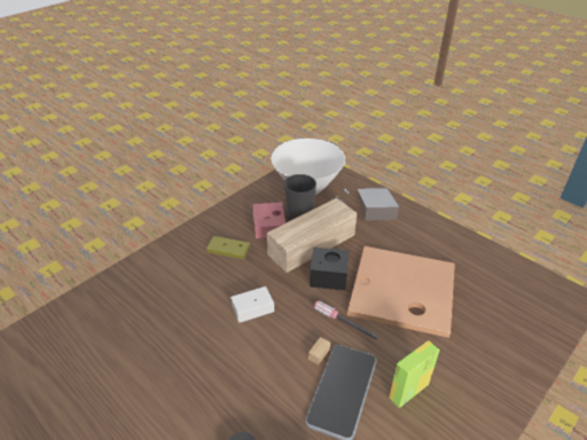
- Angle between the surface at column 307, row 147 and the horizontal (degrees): 62
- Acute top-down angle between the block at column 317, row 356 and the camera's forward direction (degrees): 33
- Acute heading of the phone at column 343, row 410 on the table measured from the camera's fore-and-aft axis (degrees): 21
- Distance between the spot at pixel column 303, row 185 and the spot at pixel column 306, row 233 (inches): 5
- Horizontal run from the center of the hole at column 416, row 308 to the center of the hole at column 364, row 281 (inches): 4
